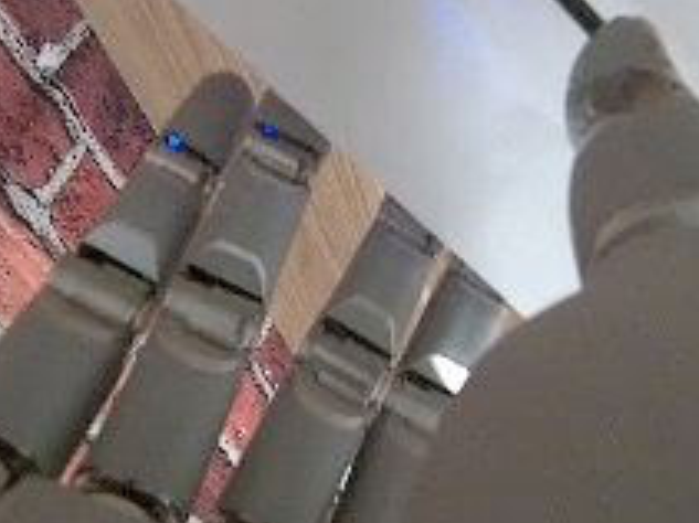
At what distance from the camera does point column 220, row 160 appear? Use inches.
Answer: 5.2
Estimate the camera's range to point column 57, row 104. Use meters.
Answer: 0.479
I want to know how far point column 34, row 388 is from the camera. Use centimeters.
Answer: 10.0
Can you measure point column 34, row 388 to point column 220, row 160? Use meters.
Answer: 0.050
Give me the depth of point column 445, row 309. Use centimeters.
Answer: 14.0
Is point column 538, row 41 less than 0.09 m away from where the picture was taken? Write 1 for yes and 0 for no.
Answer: 0
